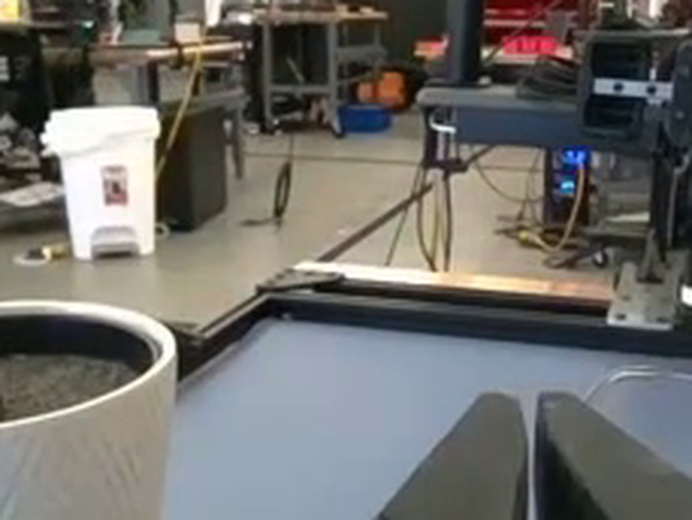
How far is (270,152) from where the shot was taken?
624.5 centimetres

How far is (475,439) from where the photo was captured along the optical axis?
90 millimetres

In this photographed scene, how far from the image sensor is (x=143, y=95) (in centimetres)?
517.9

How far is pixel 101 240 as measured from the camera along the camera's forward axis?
4.42 m

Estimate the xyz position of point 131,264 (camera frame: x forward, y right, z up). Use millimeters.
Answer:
(4254, -895, -19)

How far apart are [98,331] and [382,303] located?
43.4 cm

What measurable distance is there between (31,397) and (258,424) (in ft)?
0.88

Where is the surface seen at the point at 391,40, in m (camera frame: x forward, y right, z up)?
(5.891, 0.284, 1.315)

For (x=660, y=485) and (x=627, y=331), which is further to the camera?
(x=627, y=331)

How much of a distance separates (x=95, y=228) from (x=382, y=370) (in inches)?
152.59

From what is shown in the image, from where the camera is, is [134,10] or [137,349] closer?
[137,349]

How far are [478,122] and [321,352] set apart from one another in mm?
560

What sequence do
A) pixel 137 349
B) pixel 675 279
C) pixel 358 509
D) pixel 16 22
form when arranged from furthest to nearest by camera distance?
pixel 16 22
pixel 675 279
pixel 358 509
pixel 137 349

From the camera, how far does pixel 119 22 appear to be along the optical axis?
531.1 centimetres

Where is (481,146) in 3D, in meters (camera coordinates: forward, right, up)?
(1.215, 0.172, 0.141)

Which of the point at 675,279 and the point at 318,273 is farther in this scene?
the point at 318,273

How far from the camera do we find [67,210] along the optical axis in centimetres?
443.2

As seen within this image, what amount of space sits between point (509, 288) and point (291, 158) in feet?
16.98

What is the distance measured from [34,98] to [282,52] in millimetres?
1534

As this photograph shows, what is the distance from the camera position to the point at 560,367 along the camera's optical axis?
699 millimetres

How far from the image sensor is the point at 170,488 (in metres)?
0.54

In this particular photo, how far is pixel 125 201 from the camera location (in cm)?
440.5

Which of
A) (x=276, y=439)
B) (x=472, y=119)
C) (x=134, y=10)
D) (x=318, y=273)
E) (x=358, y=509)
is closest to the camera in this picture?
(x=358, y=509)
